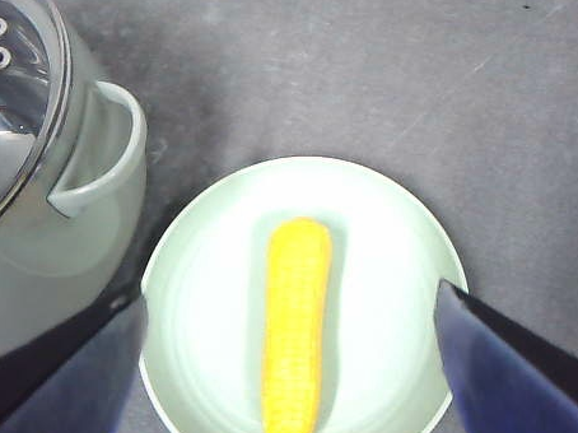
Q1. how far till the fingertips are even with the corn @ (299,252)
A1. Approx. 7.5 inches.

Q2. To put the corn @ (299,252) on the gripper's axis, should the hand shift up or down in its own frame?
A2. Down.

